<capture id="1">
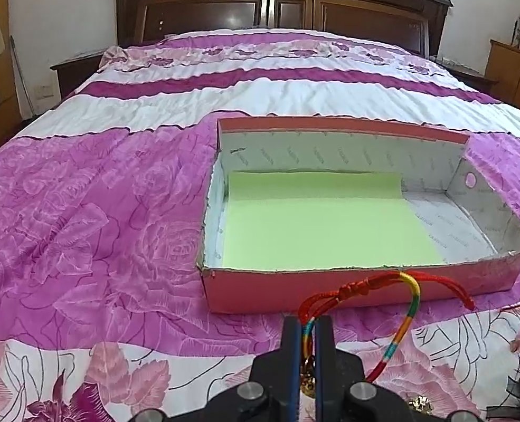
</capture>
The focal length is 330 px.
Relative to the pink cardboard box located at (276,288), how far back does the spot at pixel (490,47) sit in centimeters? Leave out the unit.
152.2
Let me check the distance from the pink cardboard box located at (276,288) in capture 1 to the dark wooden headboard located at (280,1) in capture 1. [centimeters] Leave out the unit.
183.9
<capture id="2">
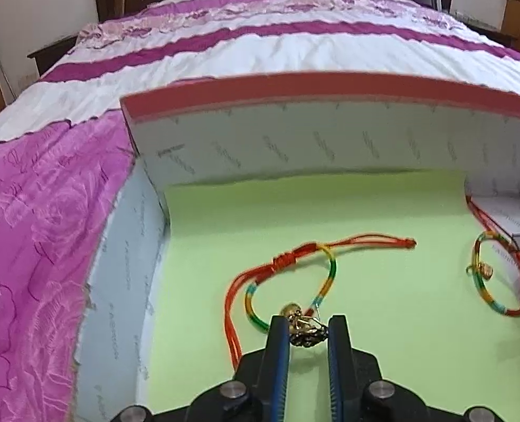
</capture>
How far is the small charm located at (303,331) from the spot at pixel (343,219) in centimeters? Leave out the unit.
8.4
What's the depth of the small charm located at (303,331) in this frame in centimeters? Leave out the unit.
11.3
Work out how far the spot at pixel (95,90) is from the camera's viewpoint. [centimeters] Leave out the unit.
47.3
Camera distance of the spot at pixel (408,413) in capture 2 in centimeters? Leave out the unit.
5.7
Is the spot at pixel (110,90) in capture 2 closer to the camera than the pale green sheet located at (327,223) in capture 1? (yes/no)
no
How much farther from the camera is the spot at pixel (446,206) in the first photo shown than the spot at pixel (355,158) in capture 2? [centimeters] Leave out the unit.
15.2
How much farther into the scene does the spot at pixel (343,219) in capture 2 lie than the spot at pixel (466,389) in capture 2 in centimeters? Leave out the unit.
7.6
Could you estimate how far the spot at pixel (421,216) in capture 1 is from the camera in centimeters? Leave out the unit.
31.2
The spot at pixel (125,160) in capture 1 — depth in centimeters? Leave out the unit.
40.0
